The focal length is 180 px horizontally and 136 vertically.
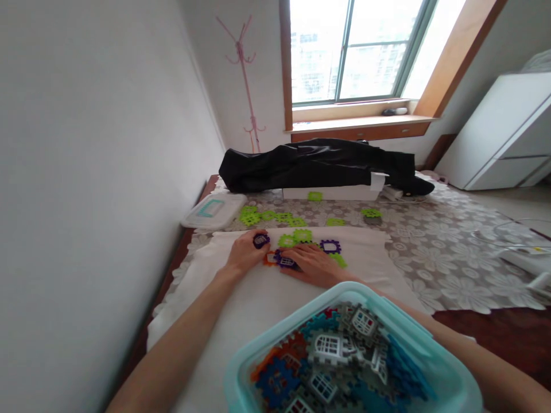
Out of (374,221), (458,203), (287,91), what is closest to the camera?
(374,221)

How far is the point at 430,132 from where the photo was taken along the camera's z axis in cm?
196.5

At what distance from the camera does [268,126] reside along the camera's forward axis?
5.201 ft

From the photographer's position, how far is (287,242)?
519 millimetres

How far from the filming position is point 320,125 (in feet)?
6.304

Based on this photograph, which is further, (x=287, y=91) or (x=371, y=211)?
(x=287, y=91)

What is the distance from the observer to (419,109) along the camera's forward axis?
2023 mm

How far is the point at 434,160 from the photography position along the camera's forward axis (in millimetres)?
2304

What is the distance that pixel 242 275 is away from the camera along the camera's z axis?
410mm

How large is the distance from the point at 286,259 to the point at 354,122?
2271 mm

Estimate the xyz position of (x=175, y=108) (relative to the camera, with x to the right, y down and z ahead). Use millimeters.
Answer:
(-426, -557, 759)

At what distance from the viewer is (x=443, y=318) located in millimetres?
352

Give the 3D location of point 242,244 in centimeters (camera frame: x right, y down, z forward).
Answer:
(-8.1, 12.2, 44.4)

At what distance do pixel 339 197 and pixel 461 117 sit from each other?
2.303m

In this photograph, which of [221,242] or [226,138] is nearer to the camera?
[221,242]

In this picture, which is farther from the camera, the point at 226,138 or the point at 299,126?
the point at 299,126

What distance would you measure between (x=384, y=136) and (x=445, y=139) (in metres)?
0.838

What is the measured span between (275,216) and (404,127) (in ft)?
7.139

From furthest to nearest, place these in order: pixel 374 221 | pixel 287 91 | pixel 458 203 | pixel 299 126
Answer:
pixel 299 126 > pixel 287 91 > pixel 458 203 > pixel 374 221

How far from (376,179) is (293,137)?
152.9 centimetres

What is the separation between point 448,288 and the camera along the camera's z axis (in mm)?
397

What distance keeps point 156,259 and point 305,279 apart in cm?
38.4

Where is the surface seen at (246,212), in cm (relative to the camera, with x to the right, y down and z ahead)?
(-10.7, 3.1, 66.1)
